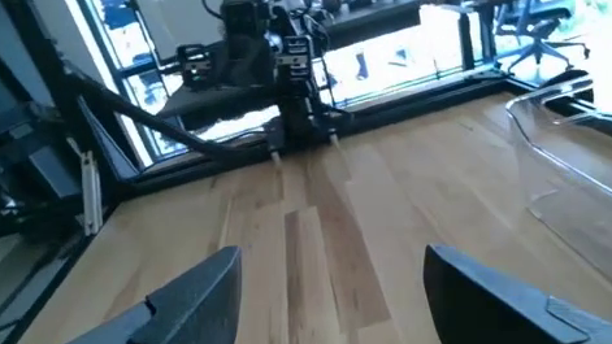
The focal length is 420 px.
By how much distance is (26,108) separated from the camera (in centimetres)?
86.8

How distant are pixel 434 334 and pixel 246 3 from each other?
456mm

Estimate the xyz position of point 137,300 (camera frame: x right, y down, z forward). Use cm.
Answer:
(-19.2, 14.6, 46.8)

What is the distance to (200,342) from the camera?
71mm

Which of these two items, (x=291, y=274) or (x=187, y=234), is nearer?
(x=291, y=274)

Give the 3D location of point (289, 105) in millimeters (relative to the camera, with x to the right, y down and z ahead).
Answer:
(-30, -114, 736)

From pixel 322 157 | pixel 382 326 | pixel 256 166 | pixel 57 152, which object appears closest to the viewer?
pixel 382 326

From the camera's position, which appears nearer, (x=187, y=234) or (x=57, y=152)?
(x=187, y=234)

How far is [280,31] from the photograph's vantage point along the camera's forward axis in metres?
0.67

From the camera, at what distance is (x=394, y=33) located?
3.911 ft

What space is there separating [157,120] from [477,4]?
245.4 cm

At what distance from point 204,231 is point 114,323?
0.53m

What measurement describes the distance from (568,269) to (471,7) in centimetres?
267.3

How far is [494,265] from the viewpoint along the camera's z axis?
0.37 meters

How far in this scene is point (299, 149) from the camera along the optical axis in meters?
0.77

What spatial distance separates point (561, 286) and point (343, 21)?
994 millimetres

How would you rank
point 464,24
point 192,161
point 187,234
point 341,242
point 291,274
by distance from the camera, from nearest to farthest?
1. point 291,274
2. point 341,242
3. point 187,234
4. point 192,161
5. point 464,24

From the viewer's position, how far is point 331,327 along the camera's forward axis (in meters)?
0.35

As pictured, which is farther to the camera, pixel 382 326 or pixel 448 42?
pixel 448 42

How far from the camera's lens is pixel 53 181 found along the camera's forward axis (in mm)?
905

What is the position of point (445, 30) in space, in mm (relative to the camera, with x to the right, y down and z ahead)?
(930, -946, 2883)

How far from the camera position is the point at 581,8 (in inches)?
109.40

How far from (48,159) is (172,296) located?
97.9 cm
